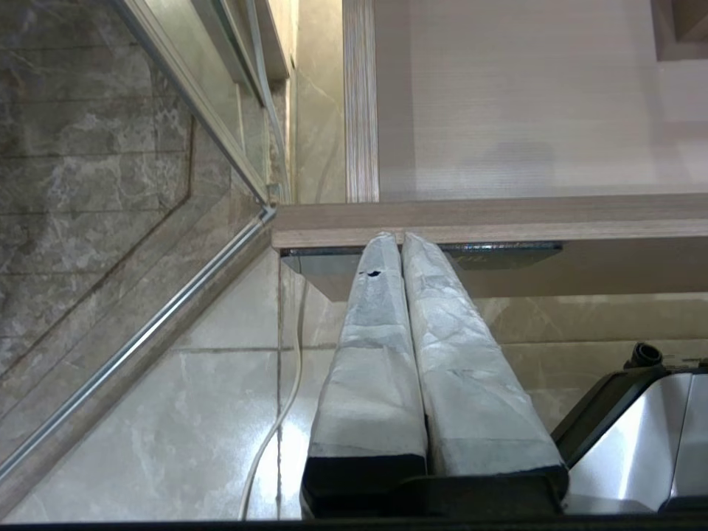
The distance between the lens and the surface at (316, 375) is 22.2 inches.
The estimated depth of the surface at (109, 495) from the camera is 21.4 inches.
Seen from the camera, the surface at (40, 316) lies at a depth of 22.1 inches.
Between the surface at (311, 243) and the surface at (149, 275), the greater distance from the camera belongs to the surface at (149, 275).
The depth at the surface at (1, 271) is 22.4 inches.
The surface at (313, 339) is at a depth of 22.6 inches.
